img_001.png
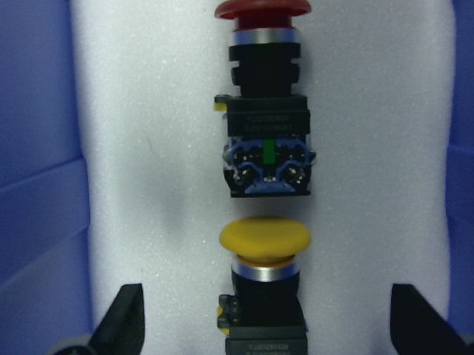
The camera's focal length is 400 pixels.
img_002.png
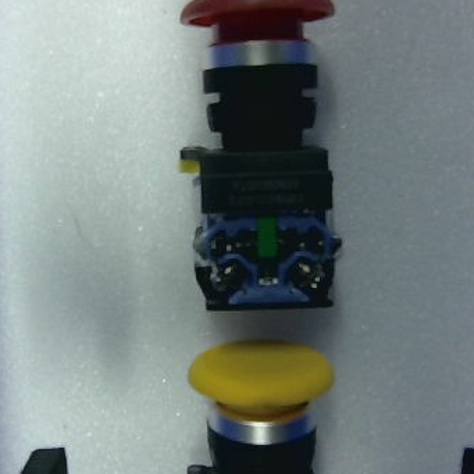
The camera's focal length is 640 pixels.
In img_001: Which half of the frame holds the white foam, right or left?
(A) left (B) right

(A)

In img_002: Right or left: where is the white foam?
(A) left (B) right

(A)

